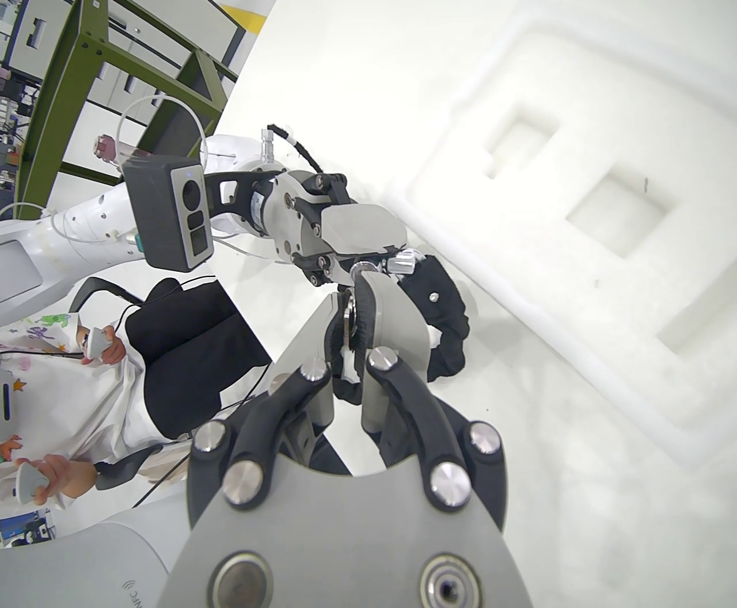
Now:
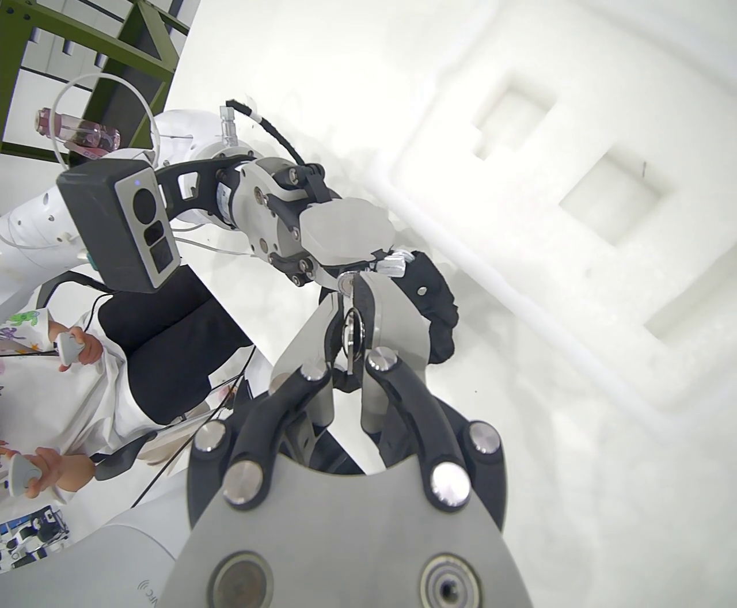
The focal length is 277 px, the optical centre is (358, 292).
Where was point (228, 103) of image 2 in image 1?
[269, 127]
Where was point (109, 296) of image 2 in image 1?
[137, 307]
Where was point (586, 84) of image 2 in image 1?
[587, 112]
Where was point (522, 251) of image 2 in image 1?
[531, 262]
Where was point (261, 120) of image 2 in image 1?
[296, 143]
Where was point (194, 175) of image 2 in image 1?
[234, 183]
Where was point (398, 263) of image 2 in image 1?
[408, 261]
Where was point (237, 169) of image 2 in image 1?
[271, 181]
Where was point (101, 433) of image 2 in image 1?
[108, 440]
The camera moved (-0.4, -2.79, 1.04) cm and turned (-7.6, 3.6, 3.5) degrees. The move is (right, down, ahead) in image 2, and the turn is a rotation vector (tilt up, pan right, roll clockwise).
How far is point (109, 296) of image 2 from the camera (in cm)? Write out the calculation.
Match in image 1: (137, 307)
Lens distortion: too large to triangulate
Depth by eye ≈ 72.4 cm
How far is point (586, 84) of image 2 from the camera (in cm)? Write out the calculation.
Match in image 1: (587, 112)
Lens distortion: too large to triangulate
Depth by eye ≈ 16.6 cm
